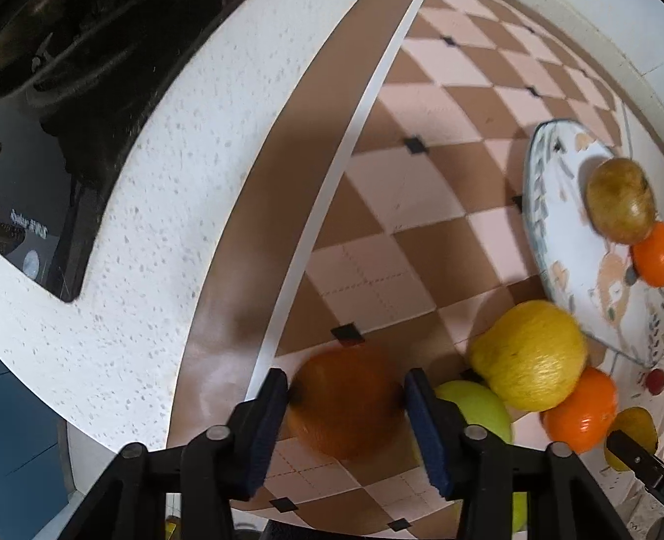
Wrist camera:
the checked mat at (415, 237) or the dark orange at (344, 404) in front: The dark orange.
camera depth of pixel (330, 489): 5.9 inches.
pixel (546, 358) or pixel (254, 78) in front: Pixel (546, 358).
